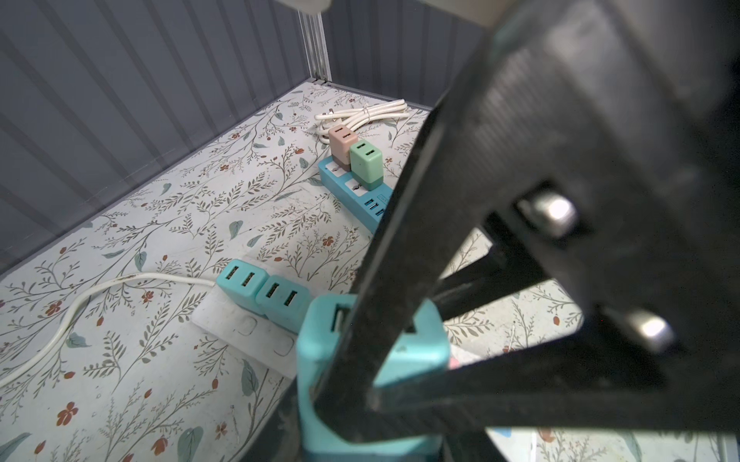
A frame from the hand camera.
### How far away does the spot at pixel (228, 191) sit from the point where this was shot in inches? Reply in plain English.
About 15.9 inches.

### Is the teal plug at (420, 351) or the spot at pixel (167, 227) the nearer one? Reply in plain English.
I'd say the teal plug at (420, 351).

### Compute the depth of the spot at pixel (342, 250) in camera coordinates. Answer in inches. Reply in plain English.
Roughly 12.7 inches from the viewpoint.

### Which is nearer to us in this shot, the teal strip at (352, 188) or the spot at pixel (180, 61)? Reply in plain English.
The teal strip at (352, 188) is closer.

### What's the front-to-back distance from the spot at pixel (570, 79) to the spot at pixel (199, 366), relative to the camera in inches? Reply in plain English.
8.7 inches more distance.

